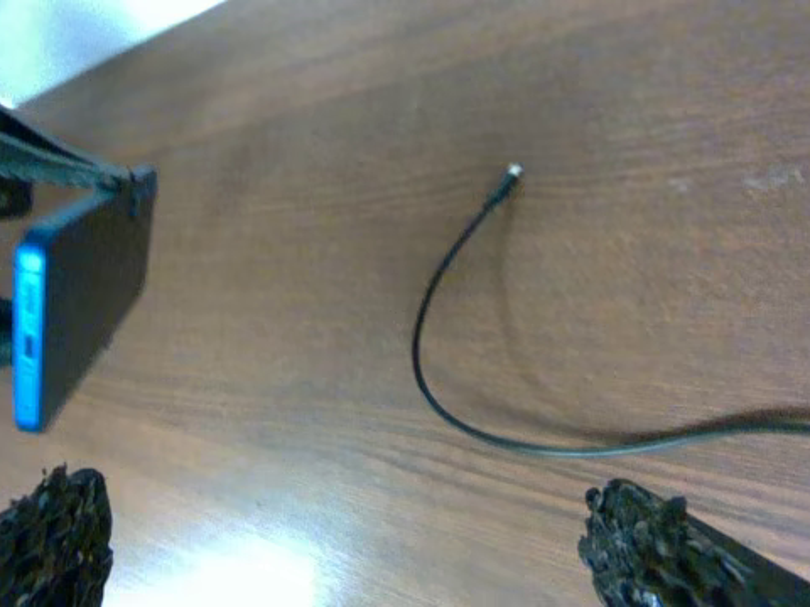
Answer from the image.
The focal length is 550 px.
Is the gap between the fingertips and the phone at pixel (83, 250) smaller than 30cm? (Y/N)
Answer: Y
